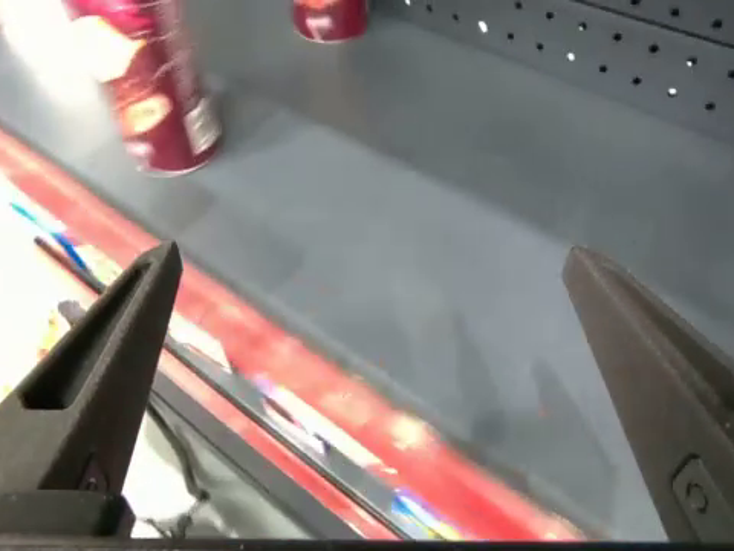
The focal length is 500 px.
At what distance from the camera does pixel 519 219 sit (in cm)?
33.3

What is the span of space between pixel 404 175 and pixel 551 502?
223 millimetres

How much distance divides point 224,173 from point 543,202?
22.6cm

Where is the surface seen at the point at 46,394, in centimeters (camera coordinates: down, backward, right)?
(1.9, -7.7, -5.1)

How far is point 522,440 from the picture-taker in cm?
25.4

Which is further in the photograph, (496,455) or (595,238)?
(595,238)

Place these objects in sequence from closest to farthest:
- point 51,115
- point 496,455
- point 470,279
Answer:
point 496,455
point 470,279
point 51,115

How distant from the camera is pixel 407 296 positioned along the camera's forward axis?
30.1 centimetres

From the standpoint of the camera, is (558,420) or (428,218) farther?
(428,218)

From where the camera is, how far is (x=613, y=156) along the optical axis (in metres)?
0.37

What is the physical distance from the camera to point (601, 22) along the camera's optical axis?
0.38m

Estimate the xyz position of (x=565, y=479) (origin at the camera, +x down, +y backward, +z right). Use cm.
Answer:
(9.8, -24.3, 9.5)

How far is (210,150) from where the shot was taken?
36.5 centimetres

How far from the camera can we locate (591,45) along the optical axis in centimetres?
39.1

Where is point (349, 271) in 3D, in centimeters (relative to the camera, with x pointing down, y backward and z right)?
(-0.2, -31.2, -1.1)

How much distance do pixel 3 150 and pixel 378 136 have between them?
0.987 ft

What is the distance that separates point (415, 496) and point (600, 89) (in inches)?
13.40

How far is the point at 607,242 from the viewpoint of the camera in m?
0.32

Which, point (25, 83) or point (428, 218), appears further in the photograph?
point (25, 83)

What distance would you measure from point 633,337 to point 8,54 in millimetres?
566

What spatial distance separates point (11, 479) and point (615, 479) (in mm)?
255

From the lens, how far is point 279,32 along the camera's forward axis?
18.20 inches

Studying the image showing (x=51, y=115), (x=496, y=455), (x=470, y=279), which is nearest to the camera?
(x=496, y=455)
